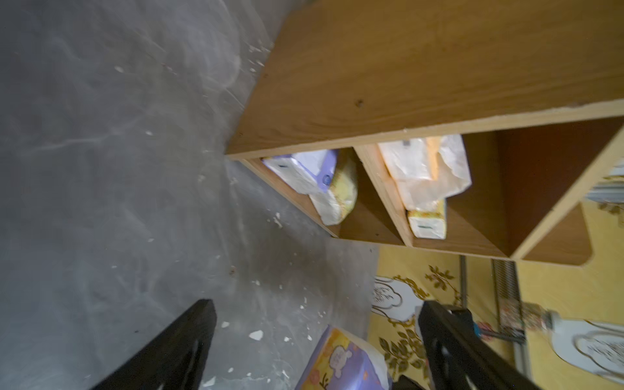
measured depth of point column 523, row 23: 14.9 centimeters
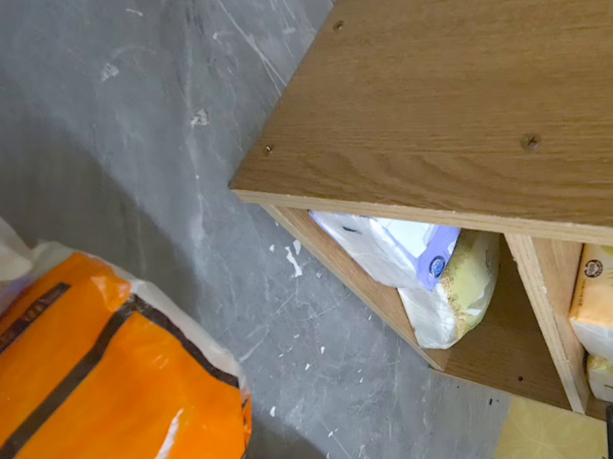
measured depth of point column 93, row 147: 22.6 centimeters
